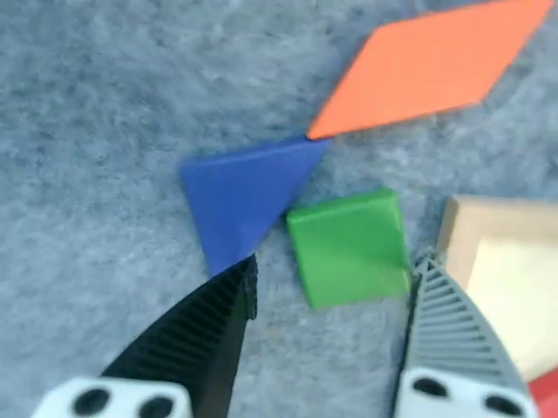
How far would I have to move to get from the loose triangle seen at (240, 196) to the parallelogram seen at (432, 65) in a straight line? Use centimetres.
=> About 6.5 centimetres.
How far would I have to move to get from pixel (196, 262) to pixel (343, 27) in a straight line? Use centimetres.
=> About 9.0 centimetres.
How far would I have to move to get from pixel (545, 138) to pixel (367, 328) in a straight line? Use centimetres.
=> About 8.7 centimetres.
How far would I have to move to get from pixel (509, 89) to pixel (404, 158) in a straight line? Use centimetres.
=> About 3.6 centimetres.
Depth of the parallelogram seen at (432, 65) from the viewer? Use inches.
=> Somewhere near 4.2 inches.
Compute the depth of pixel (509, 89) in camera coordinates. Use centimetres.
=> Around 11.7 centimetres.
